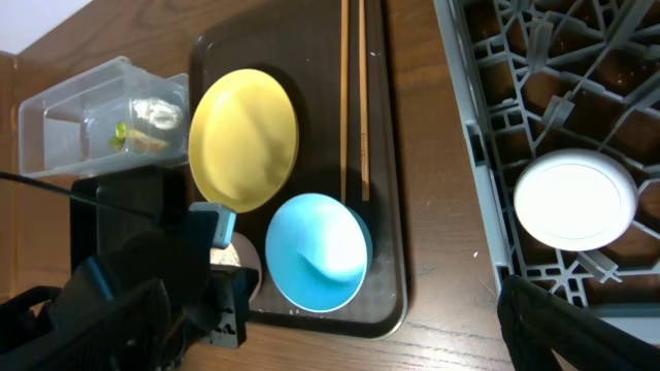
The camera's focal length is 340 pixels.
the yellow plate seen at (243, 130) horizontal offset from tool tip: Left 0.113 meters
end effector to the yellow plate axial: 0.364 meters
